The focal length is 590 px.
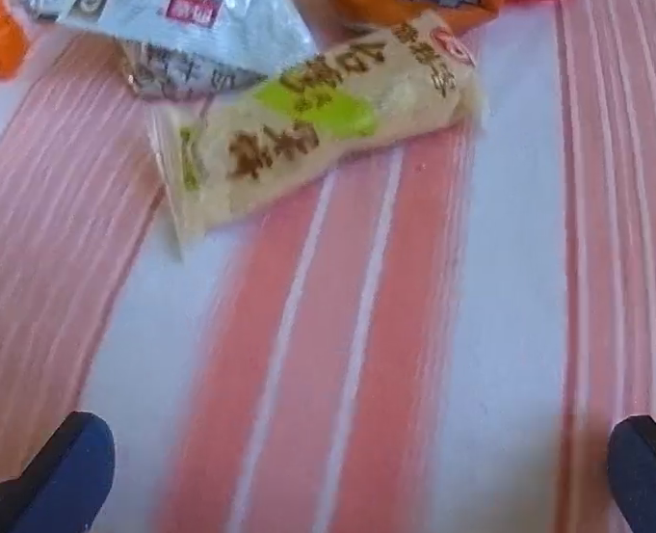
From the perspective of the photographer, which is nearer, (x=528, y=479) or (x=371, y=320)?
(x=528, y=479)

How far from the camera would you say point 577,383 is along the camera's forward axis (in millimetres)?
118

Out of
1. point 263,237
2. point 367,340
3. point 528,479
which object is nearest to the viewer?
point 528,479

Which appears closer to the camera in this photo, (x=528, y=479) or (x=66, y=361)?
(x=528, y=479)

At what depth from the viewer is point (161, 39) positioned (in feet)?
0.539

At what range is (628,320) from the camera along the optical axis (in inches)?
4.84

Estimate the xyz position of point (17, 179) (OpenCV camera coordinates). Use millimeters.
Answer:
(-105, -28, 180)

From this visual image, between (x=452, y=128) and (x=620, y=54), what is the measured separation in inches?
2.64

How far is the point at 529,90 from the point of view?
166 mm

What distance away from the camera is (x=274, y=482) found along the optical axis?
0.119 meters

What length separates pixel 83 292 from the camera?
0.152m

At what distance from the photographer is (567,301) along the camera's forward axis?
0.422 feet

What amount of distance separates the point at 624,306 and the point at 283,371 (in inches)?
3.13

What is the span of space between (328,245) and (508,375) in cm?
5.5

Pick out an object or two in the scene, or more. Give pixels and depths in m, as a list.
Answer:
- yellow packet (323, 124): 0.142 m

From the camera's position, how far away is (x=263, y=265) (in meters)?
0.148

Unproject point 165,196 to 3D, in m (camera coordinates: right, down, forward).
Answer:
(-0.047, -0.020, 0.166)

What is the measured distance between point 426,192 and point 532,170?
1.16 inches
